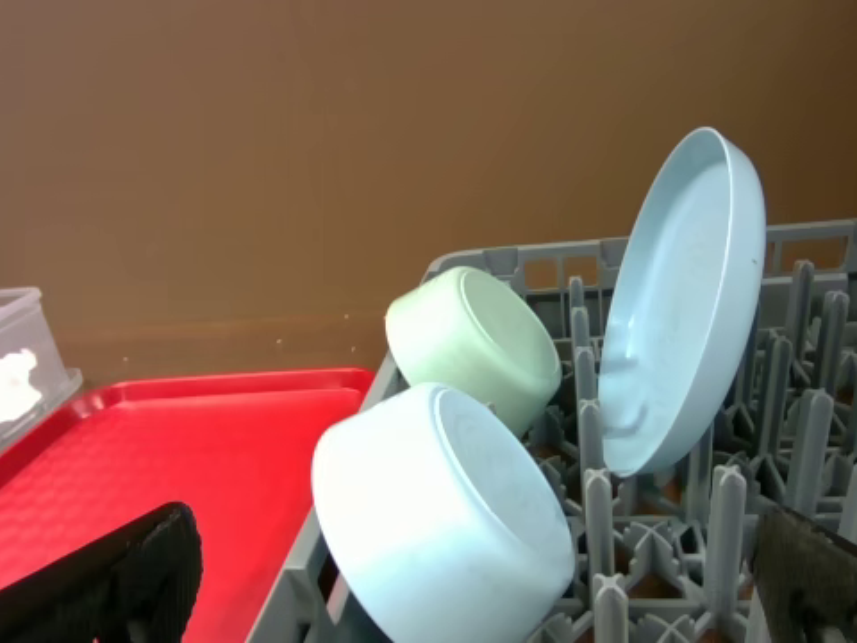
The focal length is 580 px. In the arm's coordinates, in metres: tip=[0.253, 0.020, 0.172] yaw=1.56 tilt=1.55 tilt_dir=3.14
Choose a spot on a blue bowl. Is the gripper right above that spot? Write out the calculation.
Blue bowl: pixel (438, 518)
Spot straight below the gripper: below the picture
Error right in the picture ≈ -0.021 m
Error up in the picture ≈ 0.070 m
Picture right, in the arm's axes = (cos(yaw), sin(yaw)) = (cos(1.56), sin(1.56)) = (0.011, 1.000)
Picture up, in the arm's axes = (-sin(yaw), cos(yaw)) = (-1.000, 0.011)
Move = error right × picture right + error up × picture up = -0.021 × (0.011, 1.000) + 0.070 × (-1.000, 0.011) = (-0.070, -0.020) m
Target = tip + move = (0.253, 0.020) + (-0.070, -0.020) = (0.183, 0.000) m
Length of the move = √((-0.070)² + (-0.020)²) = 0.073 m
Lined up (within 0.02 m)? 0.073 ≥ 0.02, so no
